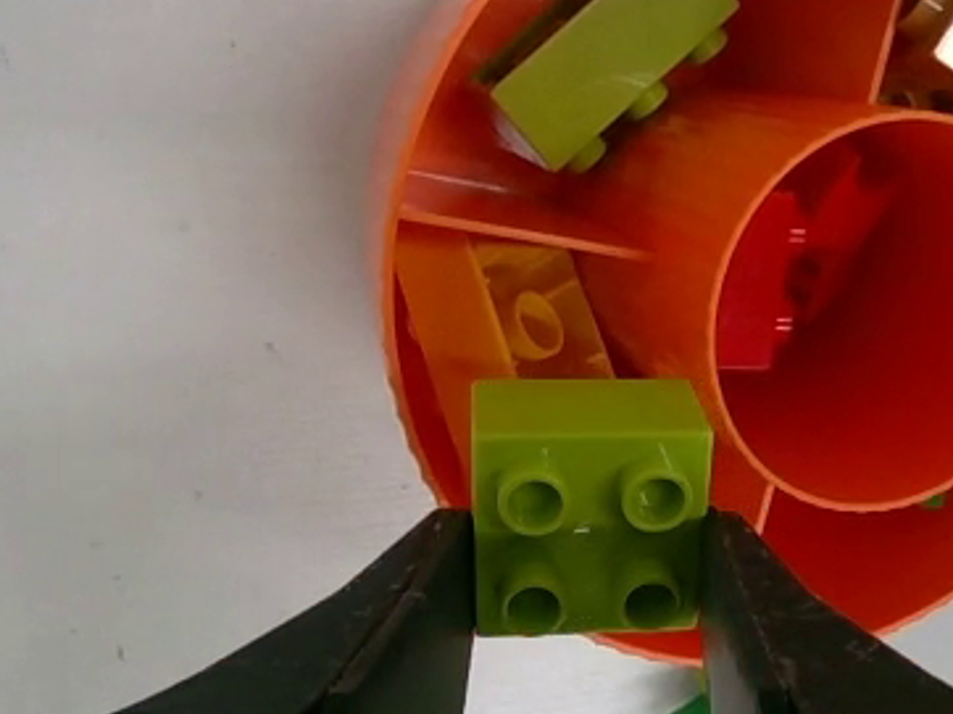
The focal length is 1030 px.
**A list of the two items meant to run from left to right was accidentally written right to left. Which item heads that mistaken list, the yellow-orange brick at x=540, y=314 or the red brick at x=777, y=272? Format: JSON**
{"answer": "the red brick"}

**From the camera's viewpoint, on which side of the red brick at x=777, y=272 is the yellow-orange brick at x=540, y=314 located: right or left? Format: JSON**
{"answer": "left"}

